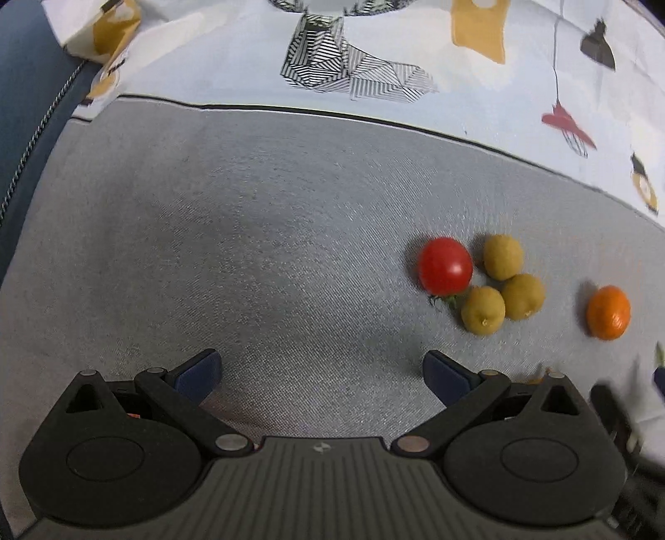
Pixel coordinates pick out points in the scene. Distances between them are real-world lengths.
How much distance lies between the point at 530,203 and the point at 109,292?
28.4 cm

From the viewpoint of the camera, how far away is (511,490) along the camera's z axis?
4.0 centimetres

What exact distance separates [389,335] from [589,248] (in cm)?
18.1

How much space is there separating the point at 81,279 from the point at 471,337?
238 millimetres

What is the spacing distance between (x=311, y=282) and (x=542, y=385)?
120 mm

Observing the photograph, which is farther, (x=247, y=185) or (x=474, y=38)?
(x=474, y=38)

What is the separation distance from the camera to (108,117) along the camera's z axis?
176 millimetres

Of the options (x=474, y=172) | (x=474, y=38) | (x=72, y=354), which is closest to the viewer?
(x=72, y=354)

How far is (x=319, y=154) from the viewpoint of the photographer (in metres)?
0.18

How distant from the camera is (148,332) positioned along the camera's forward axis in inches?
5.97

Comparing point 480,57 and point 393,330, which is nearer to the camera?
point 393,330

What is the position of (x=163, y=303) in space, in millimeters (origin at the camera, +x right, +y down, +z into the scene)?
(-90, 14, 156)

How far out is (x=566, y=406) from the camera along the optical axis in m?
0.07

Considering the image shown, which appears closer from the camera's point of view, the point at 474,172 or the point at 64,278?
the point at 64,278

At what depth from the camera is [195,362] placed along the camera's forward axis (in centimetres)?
11.3

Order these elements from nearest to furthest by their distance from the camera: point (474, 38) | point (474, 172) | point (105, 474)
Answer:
point (105, 474), point (474, 172), point (474, 38)

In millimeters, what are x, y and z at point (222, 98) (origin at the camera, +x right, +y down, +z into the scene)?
(-76, -134, 192)

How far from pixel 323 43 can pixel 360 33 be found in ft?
0.12

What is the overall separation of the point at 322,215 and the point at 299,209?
0.01 metres

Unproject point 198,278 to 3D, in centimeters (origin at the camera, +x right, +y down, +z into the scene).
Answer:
(-7.0, 0.0, 16.1)

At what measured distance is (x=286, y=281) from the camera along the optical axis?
0.536 ft

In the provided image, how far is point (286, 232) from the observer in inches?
6.69

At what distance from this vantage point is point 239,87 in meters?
0.20
